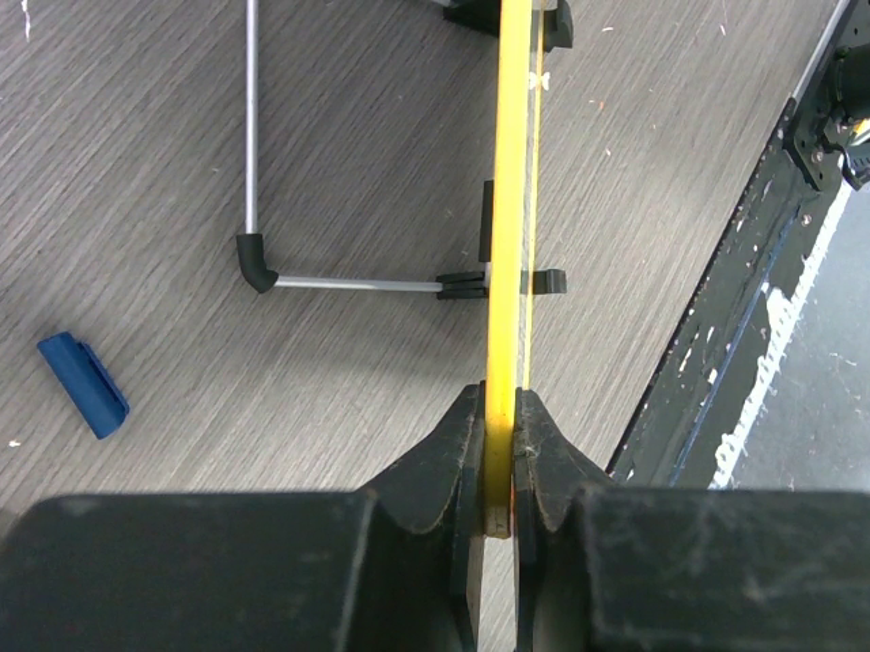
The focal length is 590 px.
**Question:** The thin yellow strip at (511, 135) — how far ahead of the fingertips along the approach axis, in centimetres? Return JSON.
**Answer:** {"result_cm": 1.8}

